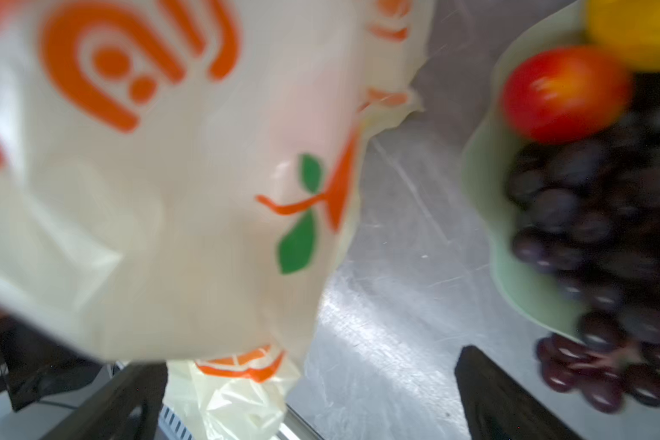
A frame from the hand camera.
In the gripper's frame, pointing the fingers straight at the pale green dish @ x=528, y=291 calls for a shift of 13 cm right and 4 cm down.
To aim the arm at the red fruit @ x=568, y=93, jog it 12 cm right and 7 cm up.
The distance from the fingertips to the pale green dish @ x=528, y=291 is 16 cm.
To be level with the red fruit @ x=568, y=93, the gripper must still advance 8 cm.
